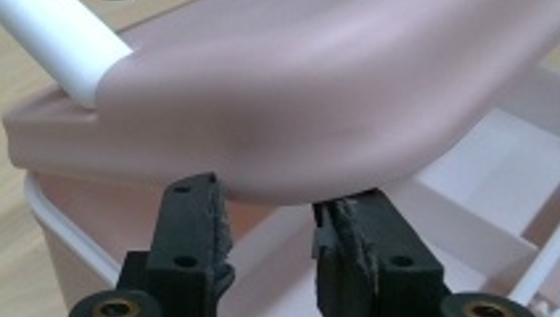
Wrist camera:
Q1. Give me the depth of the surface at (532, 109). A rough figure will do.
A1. Looks like 29 centimetres.

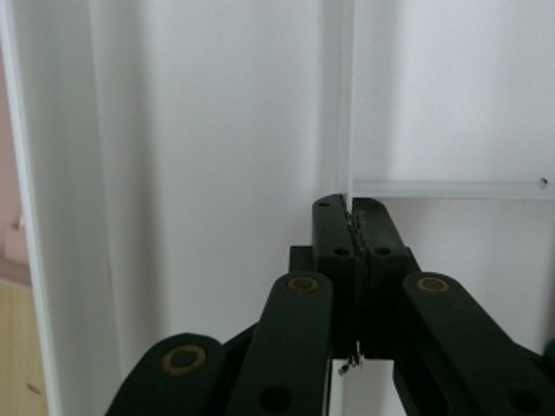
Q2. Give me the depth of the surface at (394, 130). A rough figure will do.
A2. Looks like 18 centimetres.

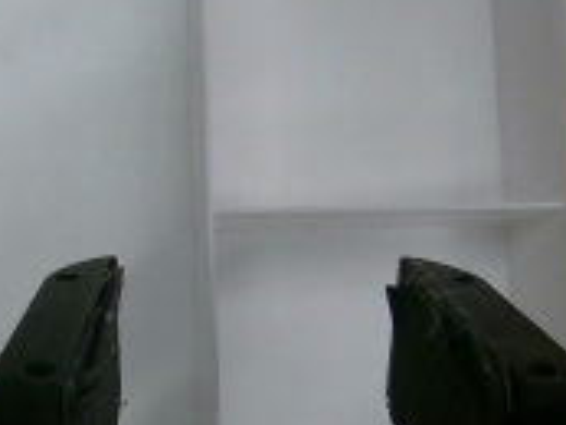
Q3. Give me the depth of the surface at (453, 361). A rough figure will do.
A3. Looks like 9 centimetres.

